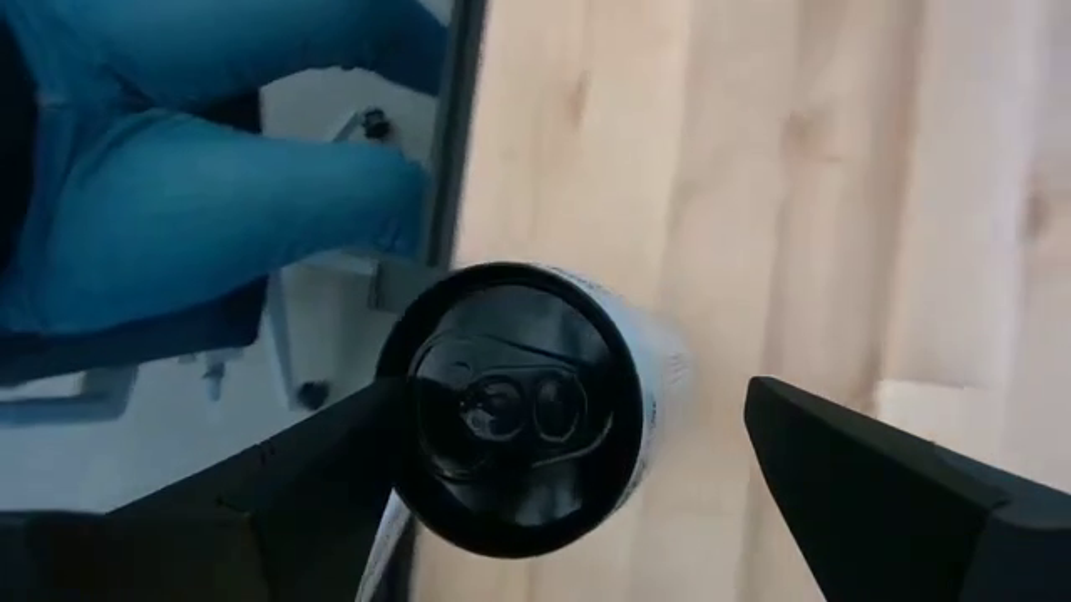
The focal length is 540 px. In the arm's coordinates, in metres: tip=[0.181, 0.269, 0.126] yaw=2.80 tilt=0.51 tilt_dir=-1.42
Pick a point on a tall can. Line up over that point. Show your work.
Tall can: pixel (548, 370)
Spot straight below the gripper: (581, 395)
Offset right in the picture ~ -0.005 m
Offset up in the picture ~ 0.006 m
Picture right, in the arm's axes = (cos(yaw), sin(yaw)) = (cos(2.80), sin(2.80)) = (-0.942, 0.335)
Picture up, in the arm's axes = (-sin(yaw), cos(yaw)) = (-0.335, -0.942)
Move = offset right * picture right + offset up * picture up = -0.005 * (-0.942, 0.335) + 0.006 * (-0.335, -0.942) = (0.003, -0.007) m
Goal = tip + move = (0.181, 0.269) + (0.003, -0.007) = (0.184, 0.262) m
Length of the move = sqrt(0.003**2 + (-0.007)**2) = 0.008 m
Lined up before the move (within 0.02 m)? 0.008 < 0.02, so yes
